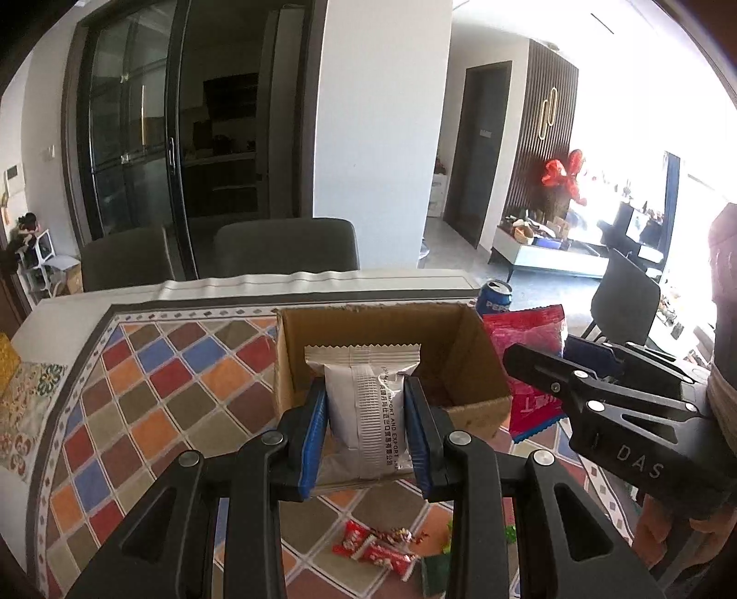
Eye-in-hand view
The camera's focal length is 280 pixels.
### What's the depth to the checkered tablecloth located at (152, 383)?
roughly 35.9 cm

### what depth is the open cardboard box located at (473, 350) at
roughly 33.3 cm

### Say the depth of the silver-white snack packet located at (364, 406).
roughly 11.0 cm

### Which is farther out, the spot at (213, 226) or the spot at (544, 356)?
the spot at (213, 226)

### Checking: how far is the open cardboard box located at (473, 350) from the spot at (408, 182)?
roughly 119.3 cm

